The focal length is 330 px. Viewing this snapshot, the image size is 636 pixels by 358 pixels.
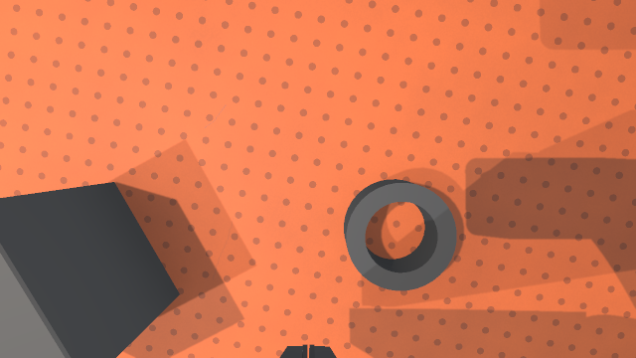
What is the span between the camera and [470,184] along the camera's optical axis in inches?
6.40

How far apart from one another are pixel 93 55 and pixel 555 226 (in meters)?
0.241

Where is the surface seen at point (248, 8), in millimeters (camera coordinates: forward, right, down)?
(158, -33, -81)

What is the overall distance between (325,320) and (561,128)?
150 millimetres

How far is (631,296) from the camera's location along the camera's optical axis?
16.6cm

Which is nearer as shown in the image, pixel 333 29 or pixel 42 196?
pixel 42 196

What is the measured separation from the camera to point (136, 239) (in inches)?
6.26

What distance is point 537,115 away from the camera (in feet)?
0.523

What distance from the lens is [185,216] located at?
0.546ft

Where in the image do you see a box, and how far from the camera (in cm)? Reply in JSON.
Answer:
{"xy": [76, 274], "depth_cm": 11.8}

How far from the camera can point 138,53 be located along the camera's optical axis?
160 millimetres

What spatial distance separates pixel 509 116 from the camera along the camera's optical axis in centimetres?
16.0

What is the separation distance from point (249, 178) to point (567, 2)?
17.2 centimetres

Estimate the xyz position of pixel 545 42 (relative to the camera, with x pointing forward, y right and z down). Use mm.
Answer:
(156, 107, -65)

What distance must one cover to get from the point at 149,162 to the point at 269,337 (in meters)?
0.108

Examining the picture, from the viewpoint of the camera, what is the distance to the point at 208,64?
160mm

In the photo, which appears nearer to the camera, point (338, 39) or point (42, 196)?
point (42, 196)

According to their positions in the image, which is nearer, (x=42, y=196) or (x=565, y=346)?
(x=42, y=196)
